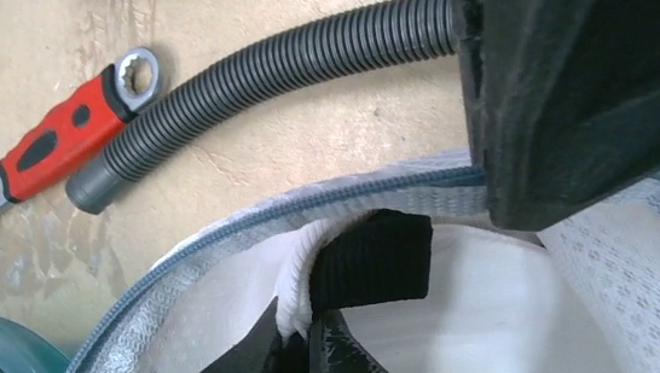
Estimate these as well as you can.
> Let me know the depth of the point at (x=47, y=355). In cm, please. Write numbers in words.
Twenty centimetres.
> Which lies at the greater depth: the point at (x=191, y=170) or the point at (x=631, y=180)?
The point at (x=191, y=170).
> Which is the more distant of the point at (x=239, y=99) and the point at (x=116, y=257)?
The point at (x=116, y=257).
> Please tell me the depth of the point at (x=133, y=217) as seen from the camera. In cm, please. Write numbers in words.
Twenty-eight centimetres.
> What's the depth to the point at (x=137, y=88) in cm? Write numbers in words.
Twenty-eight centimetres.
